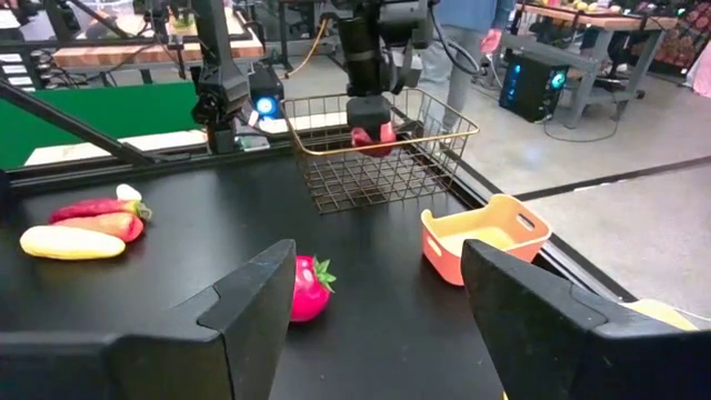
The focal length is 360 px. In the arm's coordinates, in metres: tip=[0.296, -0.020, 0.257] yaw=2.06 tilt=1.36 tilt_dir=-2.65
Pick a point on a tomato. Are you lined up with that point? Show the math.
Tomato: pixel (312, 283)
Where the gripper would land if lowered vertically: below the image
Offset right in the image: about -0.050 m
Offset up in the image: about 0.183 m
Image right, in the arm's axes = (cos(yaw), sin(yaw)) = (cos(2.06), sin(2.06)) = (-0.470, 0.883)
Image up, in the arm's axes = (-sin(yaw), cos(yaw)) = (-0.883, -0.470)
Move = offset right * image right + offset up * image up = -0.050 * (-0.470, 0.883) + 0.183 * (-0.883, -0.470) = (-0.138, -0.130) m
Target = tip + move = (0.296, -0.020) + (-0.138, -0.130) = (0.158, -0.150) m
Length of the move = sqrt((-0.138)^2 + (-0.130)^2) = 0.190 m
Lined up (within 0.02 m)? 0.190 >= 0.02, so no
